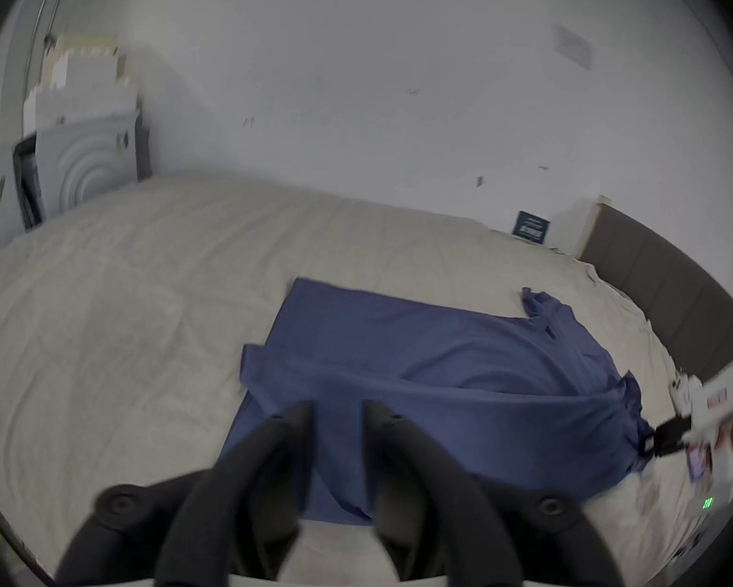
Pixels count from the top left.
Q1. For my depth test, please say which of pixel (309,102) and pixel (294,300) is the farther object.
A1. pixel (309,102)

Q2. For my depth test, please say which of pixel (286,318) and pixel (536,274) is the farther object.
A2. pixel (536,274)

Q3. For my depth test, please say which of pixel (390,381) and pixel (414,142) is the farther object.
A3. pixel (414,142)

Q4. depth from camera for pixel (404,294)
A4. about 44.6 cm

